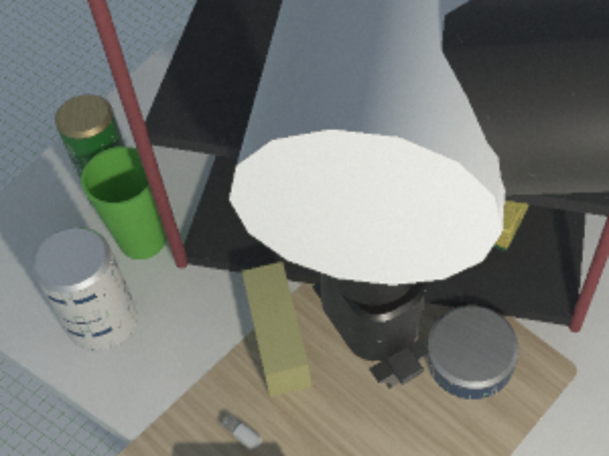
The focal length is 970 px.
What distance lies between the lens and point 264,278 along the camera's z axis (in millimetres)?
932

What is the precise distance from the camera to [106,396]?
3.063ft

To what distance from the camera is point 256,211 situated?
0.387 meters

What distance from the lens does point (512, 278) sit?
95.3 centimetres

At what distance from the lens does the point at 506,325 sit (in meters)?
0.903

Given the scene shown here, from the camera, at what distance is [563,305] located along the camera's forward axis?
0.933 m

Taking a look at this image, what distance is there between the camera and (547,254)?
3.165 feet

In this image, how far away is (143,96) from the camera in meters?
1.128

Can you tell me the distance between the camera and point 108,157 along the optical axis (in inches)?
37.35
